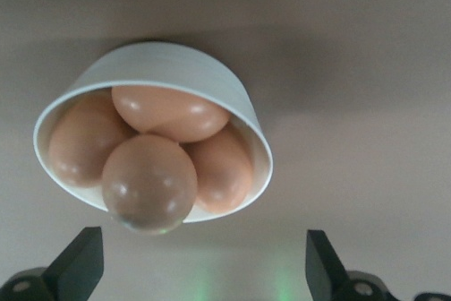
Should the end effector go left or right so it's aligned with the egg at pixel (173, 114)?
Left.
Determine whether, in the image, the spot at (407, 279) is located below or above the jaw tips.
Below.
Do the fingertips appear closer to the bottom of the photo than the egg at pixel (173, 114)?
Yes.
